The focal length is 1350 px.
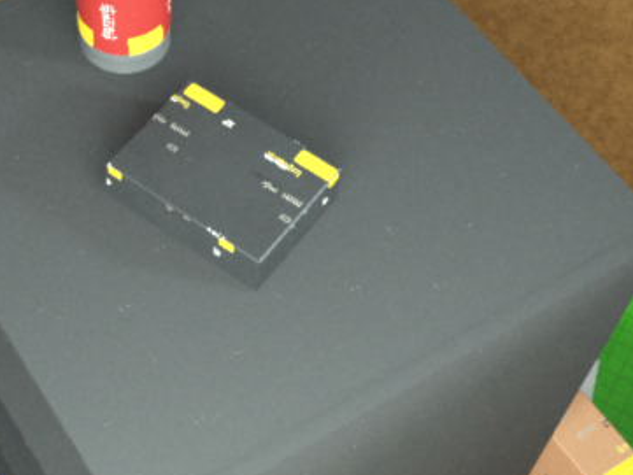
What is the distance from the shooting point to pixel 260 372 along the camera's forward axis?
0.63 m

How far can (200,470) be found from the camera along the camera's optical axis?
23.80 inches

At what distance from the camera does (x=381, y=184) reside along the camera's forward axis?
69.6 centimetres

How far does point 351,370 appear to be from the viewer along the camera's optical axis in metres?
0.64

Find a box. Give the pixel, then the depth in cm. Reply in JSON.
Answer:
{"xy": [223, 183], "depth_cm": 65.5}

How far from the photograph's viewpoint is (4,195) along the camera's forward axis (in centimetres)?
67.3

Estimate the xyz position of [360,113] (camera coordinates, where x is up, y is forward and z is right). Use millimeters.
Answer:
(65, 720, 23)

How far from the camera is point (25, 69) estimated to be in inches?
28.22

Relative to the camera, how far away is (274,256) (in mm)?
649

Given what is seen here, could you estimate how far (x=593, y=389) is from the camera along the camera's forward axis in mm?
1105
